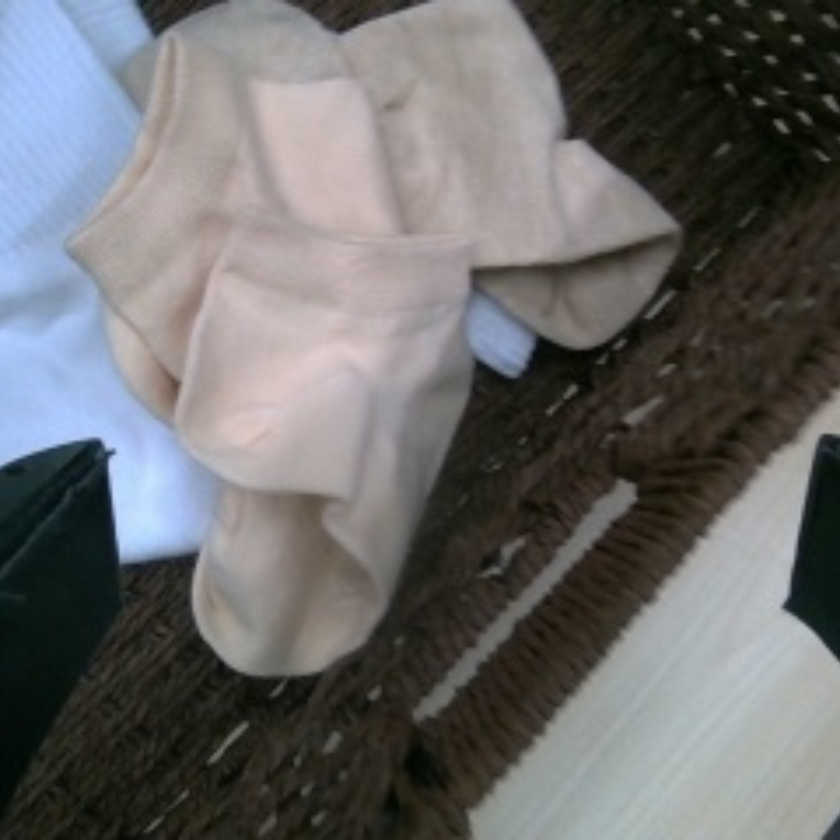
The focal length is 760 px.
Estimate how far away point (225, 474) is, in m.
0.179
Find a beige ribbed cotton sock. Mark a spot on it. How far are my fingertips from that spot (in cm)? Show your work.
Where the fingertips would meet: at (446, 470), depth ≈ 11.4 cm
Beige ribbed cotton sock: at (334, 358), depth ≈ 19.8 cm
Forward = object depth - fingertip depth = 19.8 - 11.4 = 8.4 cm
Right of the fingertips ≈ -2.2 cm
Down from the fingertips ≈ -2.4 cm
Total distance = sqrt(forward^2 + right^2 + down^2) = sqrt(8.4^2 + (-2.2)^2 + (-2.4)^2) = 9.0 cm
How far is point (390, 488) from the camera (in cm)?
18.8
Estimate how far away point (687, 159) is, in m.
0.268
